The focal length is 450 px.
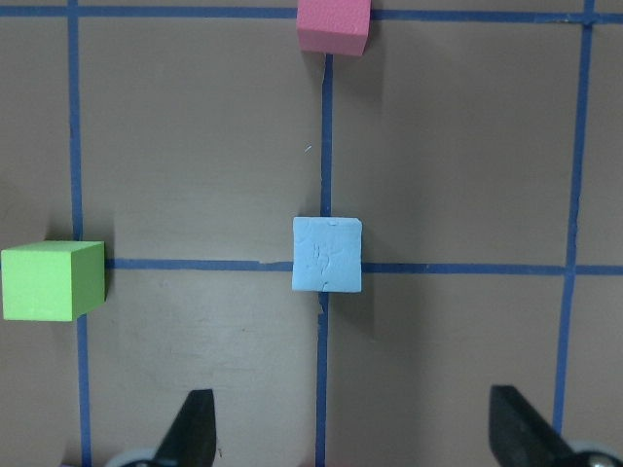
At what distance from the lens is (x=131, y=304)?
1.469 feet

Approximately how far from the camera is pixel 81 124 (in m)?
0.430

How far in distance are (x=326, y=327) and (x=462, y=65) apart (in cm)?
28.2

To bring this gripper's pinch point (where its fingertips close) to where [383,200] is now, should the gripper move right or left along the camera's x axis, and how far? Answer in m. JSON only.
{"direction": "right", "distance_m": 0.054}

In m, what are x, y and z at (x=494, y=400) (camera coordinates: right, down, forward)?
(0.056, 0.052, 0.142)

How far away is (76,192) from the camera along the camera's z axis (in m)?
0.437

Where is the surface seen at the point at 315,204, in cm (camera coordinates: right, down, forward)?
(0.2, -3.0, 43.7)

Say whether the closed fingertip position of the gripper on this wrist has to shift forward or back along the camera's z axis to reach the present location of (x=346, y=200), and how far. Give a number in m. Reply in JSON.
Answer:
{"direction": "forward", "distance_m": 0.276}

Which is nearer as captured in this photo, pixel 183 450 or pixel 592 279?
pixel 183 450

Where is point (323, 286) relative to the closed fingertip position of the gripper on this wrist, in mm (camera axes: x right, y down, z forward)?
(-4, -14, 224)

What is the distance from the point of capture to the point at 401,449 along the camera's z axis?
18.14 inches

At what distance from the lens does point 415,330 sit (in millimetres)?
448

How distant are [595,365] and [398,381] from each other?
7.77 inches

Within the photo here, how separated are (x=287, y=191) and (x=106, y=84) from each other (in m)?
0.198

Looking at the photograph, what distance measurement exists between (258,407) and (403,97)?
0.337 metres

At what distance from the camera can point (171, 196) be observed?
0.437m

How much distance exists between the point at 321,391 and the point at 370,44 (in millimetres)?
341

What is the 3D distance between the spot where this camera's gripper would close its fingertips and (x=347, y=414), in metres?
0.323

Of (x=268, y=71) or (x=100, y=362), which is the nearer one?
(x=268, y=71)

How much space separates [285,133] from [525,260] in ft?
0.862

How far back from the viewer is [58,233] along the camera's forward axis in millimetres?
441

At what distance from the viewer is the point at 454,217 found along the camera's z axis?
1.433 ft

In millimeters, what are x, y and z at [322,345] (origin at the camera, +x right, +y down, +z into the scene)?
(9, 110, 451)

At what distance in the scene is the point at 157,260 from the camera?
44.3 cm
